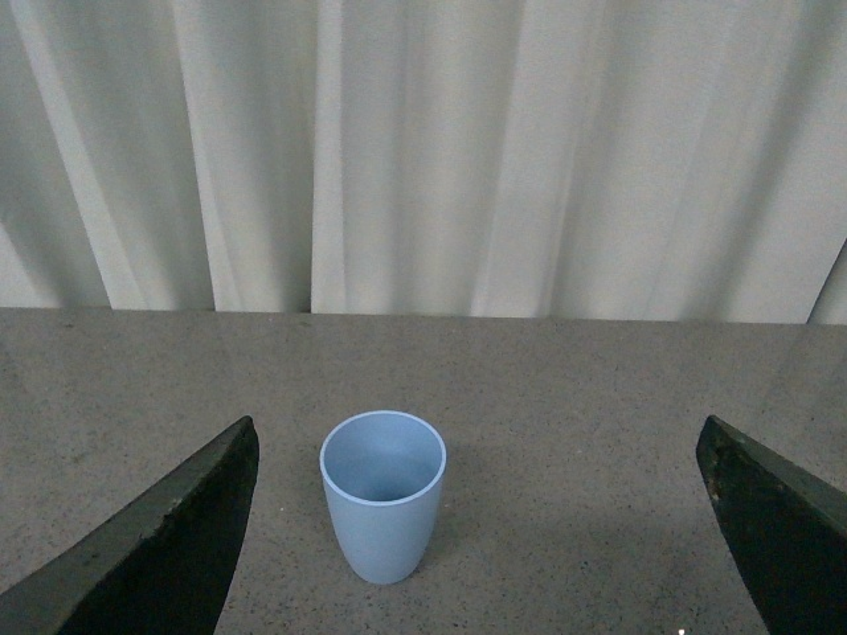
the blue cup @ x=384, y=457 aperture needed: 6.6 cm.
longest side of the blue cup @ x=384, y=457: 11.5 cm.
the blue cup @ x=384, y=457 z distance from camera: 37.9 cm.
